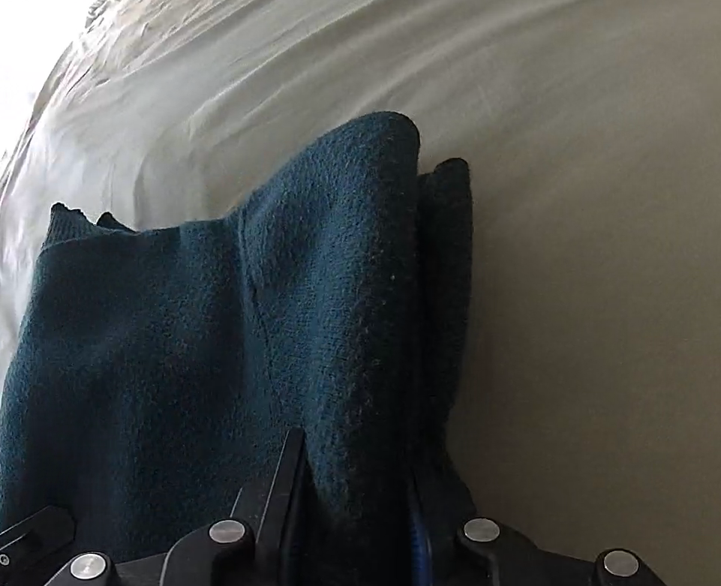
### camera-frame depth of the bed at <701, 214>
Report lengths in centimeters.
17.1 cm

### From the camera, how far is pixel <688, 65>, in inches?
7.9 in

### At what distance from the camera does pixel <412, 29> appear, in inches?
12.6 in

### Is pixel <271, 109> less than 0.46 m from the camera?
yes

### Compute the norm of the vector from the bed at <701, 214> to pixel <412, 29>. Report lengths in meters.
0.252 m

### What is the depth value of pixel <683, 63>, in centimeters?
20.3 cm

